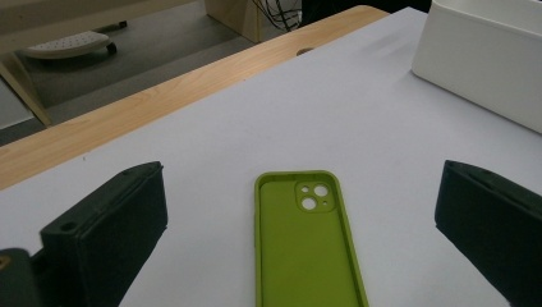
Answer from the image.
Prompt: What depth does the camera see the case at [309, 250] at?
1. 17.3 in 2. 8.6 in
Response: 2. 8.6 in

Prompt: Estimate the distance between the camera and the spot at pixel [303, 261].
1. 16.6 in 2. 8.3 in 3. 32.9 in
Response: 2. 8.3 in

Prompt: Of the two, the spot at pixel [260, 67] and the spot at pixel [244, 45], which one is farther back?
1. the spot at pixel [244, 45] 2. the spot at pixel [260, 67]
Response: 1. the spot at pixel [244, 45]

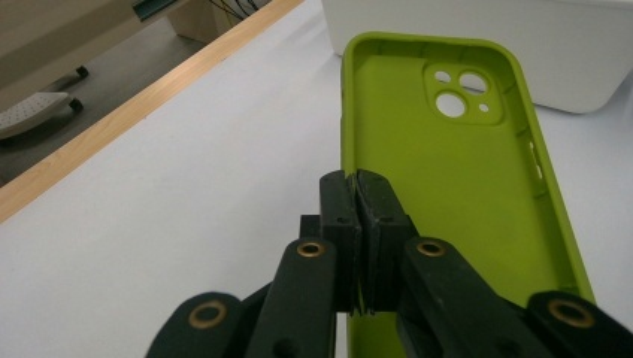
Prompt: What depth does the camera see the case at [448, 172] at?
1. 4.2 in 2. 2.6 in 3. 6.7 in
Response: 1. 4.2 in

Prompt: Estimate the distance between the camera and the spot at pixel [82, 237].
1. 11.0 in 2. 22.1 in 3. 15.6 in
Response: 1. 11.0 in

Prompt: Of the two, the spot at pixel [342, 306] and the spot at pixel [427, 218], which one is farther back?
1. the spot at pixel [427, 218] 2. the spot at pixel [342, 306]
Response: 1. the spot at pixel [427, 218]

